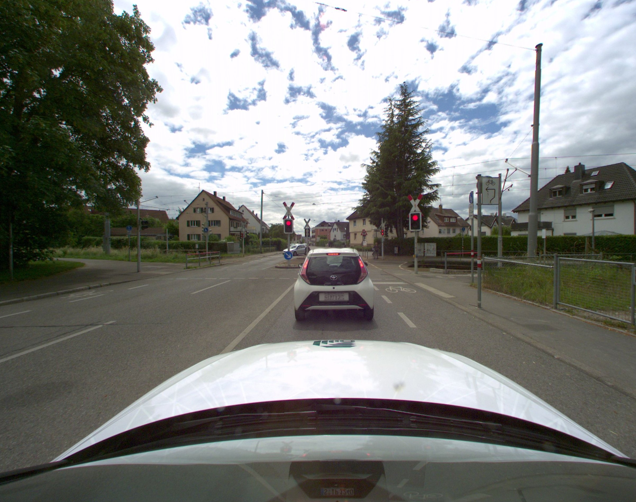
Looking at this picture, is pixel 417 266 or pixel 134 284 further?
pixel 417 266

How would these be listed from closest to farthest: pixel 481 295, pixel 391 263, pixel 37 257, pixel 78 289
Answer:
1. pixel 481 295
2. pixel 78 289
3. pixel 37 257
4. pixel 391 263

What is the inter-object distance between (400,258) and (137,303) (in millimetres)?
22546

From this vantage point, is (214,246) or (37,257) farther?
(214,246)

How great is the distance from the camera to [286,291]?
28.4ft

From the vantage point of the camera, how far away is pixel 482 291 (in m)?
7.57

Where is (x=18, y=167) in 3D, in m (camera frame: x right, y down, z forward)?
(-9.56, -2.67, 8.65)

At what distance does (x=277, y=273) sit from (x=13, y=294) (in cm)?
917

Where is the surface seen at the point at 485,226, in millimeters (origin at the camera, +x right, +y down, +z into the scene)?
(43341, -6284, 63998)

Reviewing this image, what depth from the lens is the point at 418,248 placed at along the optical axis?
85.3ft

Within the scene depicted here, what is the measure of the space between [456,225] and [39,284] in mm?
64373

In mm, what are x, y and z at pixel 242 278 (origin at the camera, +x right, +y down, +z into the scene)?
(-3485, 1247, 12222)

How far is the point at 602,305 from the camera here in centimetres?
526

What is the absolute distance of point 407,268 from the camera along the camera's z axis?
693 inches

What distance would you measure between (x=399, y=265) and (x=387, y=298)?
44.5 ft

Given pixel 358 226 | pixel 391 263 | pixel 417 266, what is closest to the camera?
pixel 417 266

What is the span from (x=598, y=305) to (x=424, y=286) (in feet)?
14.2

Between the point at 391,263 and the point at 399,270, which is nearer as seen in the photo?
the point at 399,270

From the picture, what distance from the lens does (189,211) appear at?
180 ft

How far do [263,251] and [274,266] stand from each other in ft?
87.2

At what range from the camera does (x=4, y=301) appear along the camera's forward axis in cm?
778

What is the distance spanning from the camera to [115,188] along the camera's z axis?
1656cm

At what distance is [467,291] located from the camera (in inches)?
306
